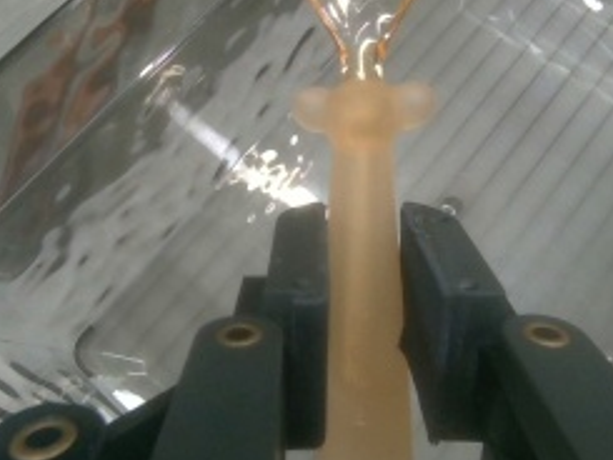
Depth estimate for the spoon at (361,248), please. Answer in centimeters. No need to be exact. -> That's 8 cm.
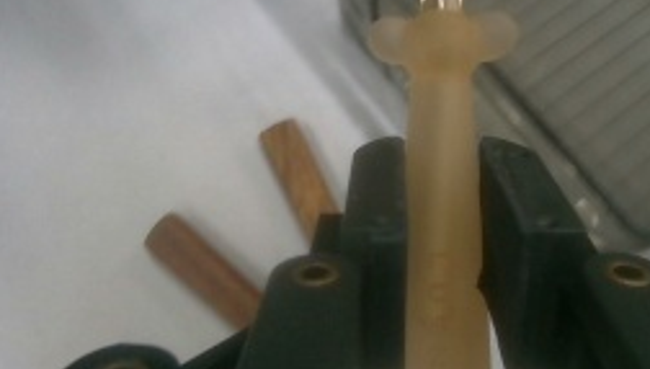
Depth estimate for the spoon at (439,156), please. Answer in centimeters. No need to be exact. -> That's 8 cm.
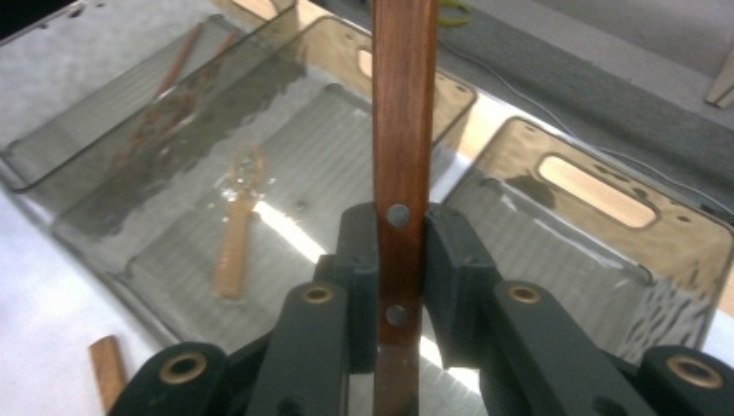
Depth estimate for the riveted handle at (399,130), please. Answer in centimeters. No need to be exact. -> That's 8 cm.
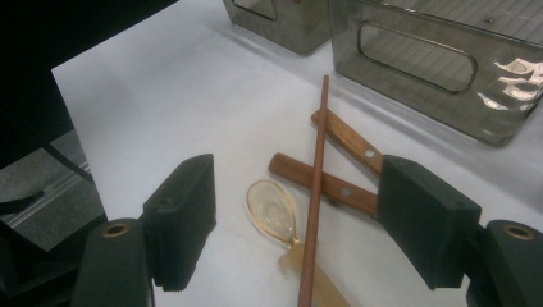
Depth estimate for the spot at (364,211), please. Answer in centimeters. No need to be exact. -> That's 17 cm.
